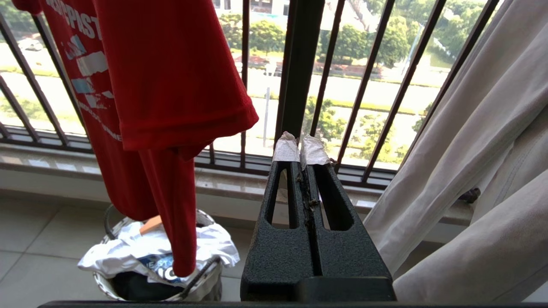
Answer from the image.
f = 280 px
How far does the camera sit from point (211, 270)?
774 millimetres
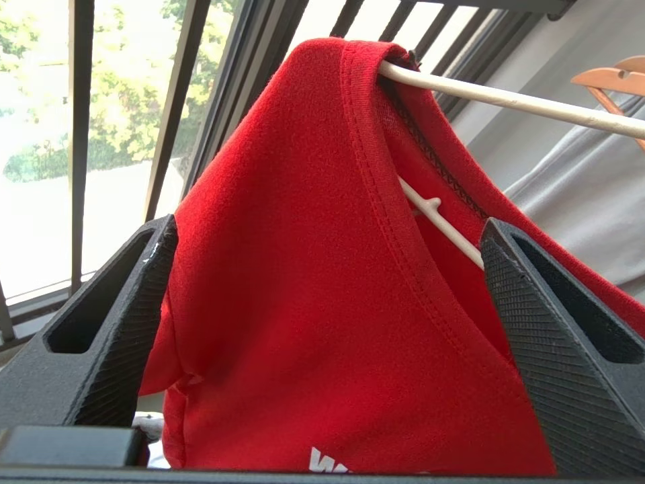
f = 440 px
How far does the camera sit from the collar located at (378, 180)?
173 millimetres
